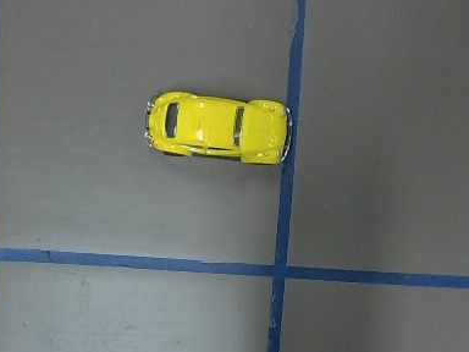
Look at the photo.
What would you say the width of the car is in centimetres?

4.3 centimeters

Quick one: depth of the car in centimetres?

41.6 centimeters

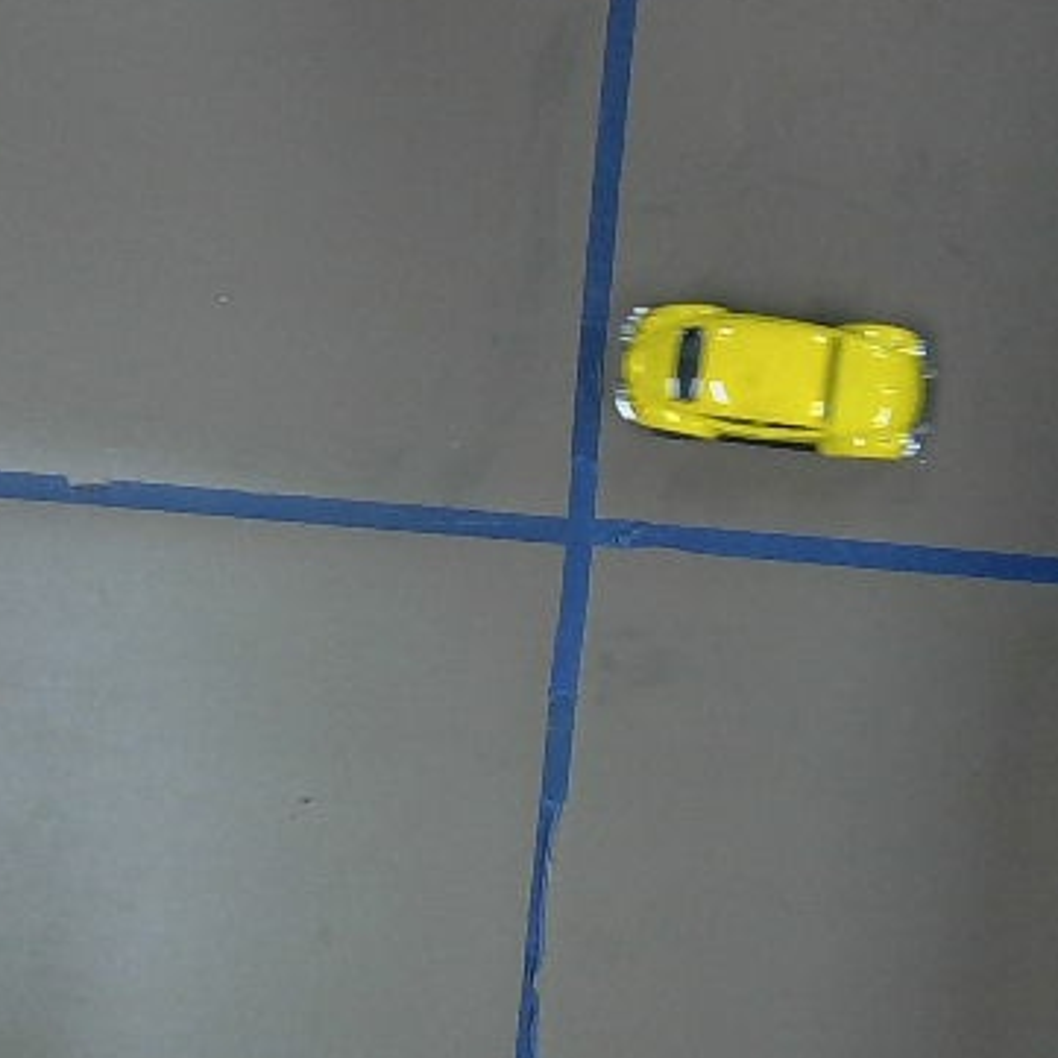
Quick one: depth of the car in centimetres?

48.3 centimeters

